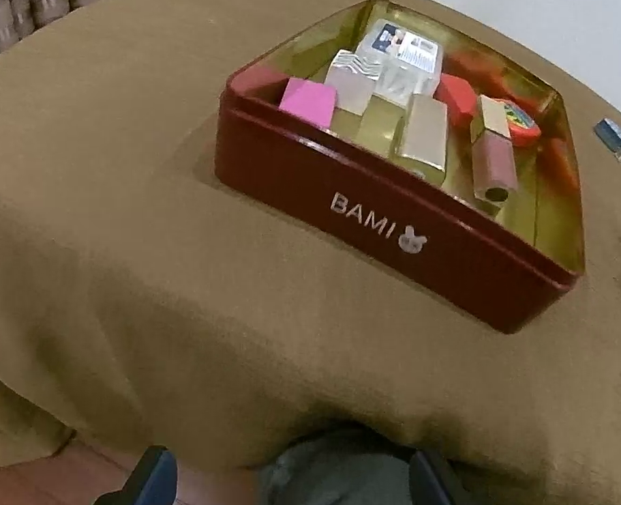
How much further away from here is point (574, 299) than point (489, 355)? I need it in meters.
0.04 m
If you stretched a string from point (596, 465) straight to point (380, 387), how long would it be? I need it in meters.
0.13 m
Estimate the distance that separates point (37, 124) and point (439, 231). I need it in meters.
0.25 m
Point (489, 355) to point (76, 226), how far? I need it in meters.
0.21 m
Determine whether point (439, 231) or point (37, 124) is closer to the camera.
point (439, 231)
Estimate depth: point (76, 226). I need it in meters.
0.19 m
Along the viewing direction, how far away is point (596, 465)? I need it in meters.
0.16 m
